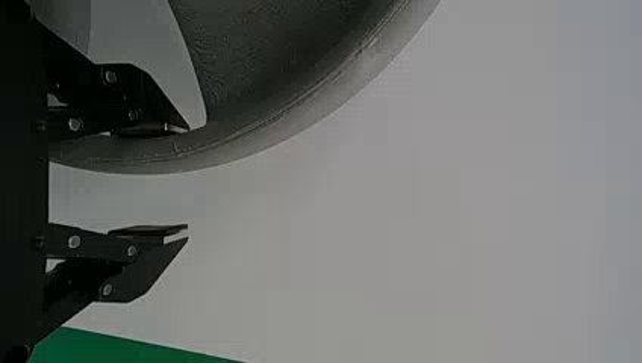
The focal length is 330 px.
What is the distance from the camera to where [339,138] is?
0.209 m

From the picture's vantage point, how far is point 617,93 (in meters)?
0.183

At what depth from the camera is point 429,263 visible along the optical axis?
0.699 ft

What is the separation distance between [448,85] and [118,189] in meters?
0.237

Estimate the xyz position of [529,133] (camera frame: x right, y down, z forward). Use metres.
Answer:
(0.123, -0.030, 0.193)

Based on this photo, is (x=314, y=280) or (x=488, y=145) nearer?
(x=488, y=145)

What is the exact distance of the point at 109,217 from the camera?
0.793ft

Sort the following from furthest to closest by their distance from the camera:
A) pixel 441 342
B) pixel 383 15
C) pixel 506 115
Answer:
pixel 441 342, pixel 506 115, pixel 383 15

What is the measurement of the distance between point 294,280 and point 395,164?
10.6cm

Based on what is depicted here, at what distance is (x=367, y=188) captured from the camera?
8.31 inches

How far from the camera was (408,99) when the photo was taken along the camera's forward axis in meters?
0.200

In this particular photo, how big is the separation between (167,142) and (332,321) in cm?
16.6

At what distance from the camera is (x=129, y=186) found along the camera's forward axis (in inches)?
9.26

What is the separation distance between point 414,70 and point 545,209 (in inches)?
4.61

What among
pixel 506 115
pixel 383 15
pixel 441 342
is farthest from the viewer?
pixel 441 342

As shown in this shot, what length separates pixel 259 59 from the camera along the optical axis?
0.438ft

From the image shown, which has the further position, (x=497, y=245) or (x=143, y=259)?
(x=497, y=245)

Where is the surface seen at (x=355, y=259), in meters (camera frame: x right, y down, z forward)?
(0.022, 0.050, 0.220)

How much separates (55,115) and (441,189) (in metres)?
0.191

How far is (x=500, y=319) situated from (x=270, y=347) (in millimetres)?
161

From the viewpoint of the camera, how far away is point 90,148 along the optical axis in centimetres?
13.1

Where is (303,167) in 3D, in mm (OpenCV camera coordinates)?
(-12, -11, 215)
